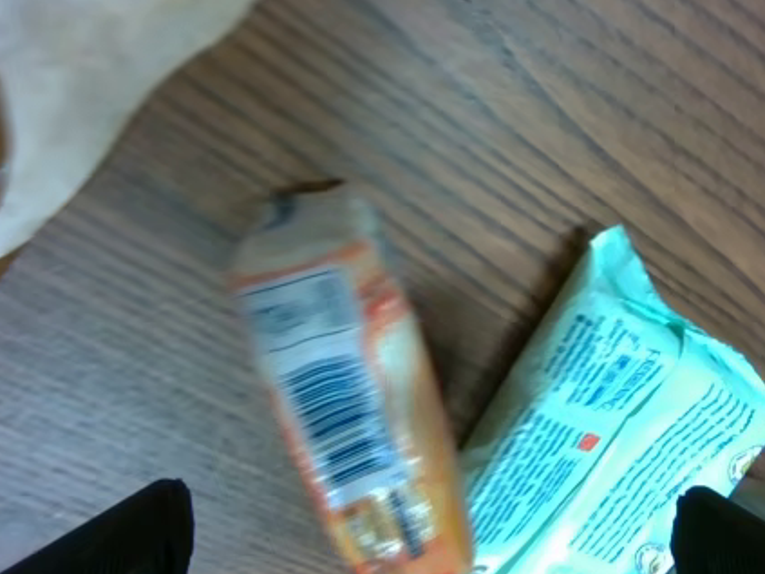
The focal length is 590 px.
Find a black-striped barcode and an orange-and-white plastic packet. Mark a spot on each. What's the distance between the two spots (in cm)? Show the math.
Black-striped barcode: at (331, 393), depth ≈ 9.6 cm
Orange-and-white plastic packet: at (337, 343), depth ≈ 9.4 cm
Gap across the image ≈ 0.9 cm
Depth gap = 9.6 - 9.4 = 0.2 cm
Distance = √(gap across the image² + depth gap²) = √(0.9² + 0.2²) = 0.9 cm
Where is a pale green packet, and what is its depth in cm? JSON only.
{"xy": [630, 419], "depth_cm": 14.9}
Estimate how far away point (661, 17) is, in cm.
14.5
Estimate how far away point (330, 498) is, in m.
0.10
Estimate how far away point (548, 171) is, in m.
0.15
